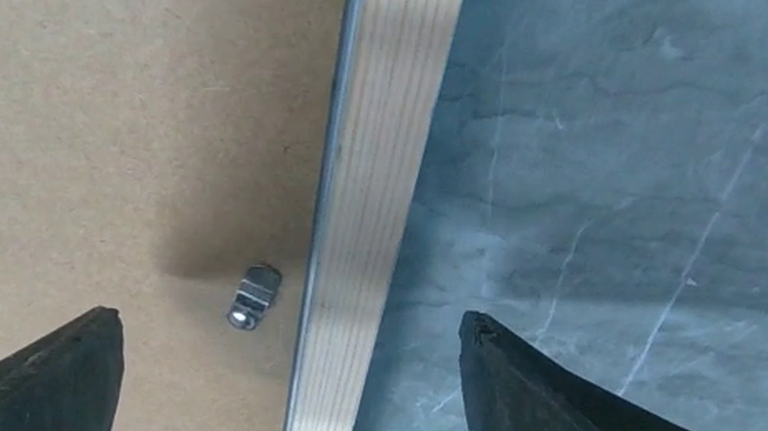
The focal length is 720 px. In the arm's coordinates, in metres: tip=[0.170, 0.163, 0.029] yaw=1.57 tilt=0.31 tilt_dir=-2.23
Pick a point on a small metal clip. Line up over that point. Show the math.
Small metal clip: at (261, 280)
Spot straight below the gripper: (303, 286)
Offset right in the image: about -0.010 m
Offset up in the image: about -0.001 m
Image right, in the arm's axes = (cos(yaw), sin(yaw)) = (cos(1.57), sin(1.57)) = (0.001, 1.000)
Image up, in the arm's axes = (-sin(yaw), cos(yaw)) = (-1.000, 0.001)
Move = offset right * image right + offset up * image up = -0.010 * (0.001, 1.000) + (-0.001) * (-1.000, 0.001) = (0.001, -0.010) m
New position = tip + move = (0.170, 0.163) + (0.001, -0.010) = (0.171, 0.153) m
Length of the move = sqrt(0.001^2 + (-0.010)^2) = 0.010 m
Already lined up (within 0.02 m)? 0.010 < 0.02, so yes
